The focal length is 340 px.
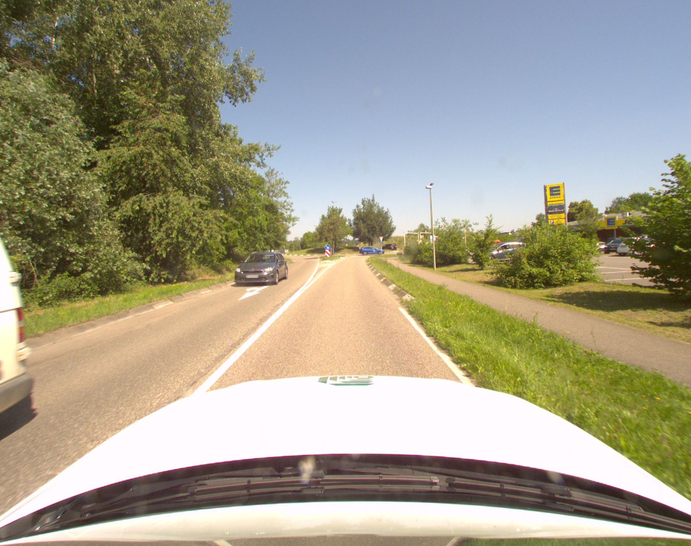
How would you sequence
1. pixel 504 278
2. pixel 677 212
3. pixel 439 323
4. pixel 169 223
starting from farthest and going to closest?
pixel 169 223, pixel 504 278, pixel 677 212, pixel 439 323

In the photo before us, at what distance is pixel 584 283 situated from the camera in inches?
515

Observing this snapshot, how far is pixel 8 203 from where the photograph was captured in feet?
9.33

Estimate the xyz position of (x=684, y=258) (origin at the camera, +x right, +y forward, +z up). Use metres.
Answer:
(8.11, 8.25, 0.36)

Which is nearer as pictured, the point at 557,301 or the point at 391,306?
the point at 391,306

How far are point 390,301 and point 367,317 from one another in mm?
2345

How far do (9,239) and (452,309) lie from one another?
689 cm

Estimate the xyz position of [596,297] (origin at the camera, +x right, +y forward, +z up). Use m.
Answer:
(7.65, 10.58, -0.71)

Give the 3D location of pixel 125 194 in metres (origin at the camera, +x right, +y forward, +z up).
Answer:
(-10.10, 15.21, 3.58)

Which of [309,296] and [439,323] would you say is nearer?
[439,323]

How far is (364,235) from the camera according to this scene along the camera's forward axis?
68309mm

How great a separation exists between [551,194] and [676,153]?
3552 centimetres

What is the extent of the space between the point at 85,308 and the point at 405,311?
624 centimetres

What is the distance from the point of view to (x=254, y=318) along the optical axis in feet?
24.9

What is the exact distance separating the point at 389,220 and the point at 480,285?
196 ft

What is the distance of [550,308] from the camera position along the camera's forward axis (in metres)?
8.81

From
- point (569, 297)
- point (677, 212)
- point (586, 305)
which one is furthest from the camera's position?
point (569, 297)

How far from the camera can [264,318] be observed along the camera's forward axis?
24.9 ft

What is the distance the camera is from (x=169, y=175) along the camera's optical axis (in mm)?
14221

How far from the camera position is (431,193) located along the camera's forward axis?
81.5 feet

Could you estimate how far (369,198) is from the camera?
73.0 meters

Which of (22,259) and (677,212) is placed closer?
(22,259)

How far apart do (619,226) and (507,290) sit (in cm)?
428
